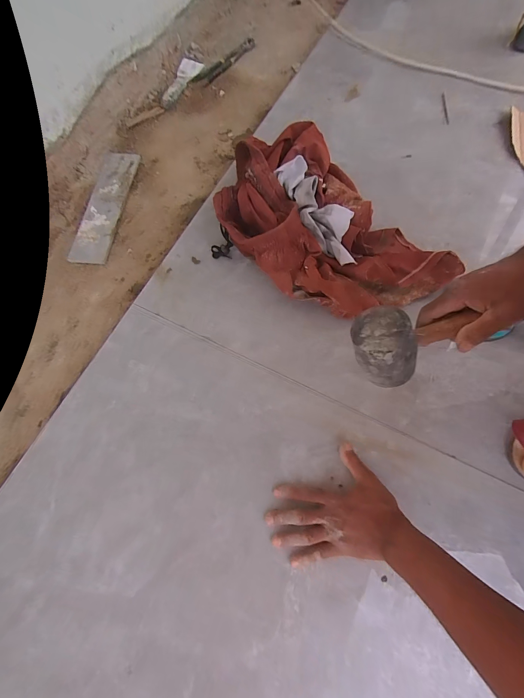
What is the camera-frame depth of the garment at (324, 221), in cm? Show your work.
Opposite edges: (240, 140), (415, 301)
True span across the view: about 41.7 cm
Span in pixels = sqrt((415 - 240)^2 + (301 - 140)^2) = 238 px
Focal length: about 320 px
Distance from the camera = focal length * true span / span in pixels = 320 * 41.7 / 238 = 56.1 cm
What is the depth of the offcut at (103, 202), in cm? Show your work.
Opposite edges: (123, 153), (84, 264)
True span across the view: about 26.5 cm
Span in pixels = sqrt((123 - 84)^2 + (264 - 153)^2) = 118 px
Distance from the camera = focal length * true span / span in pixels = 320 * 26.5 / 118 = 71.9 cm
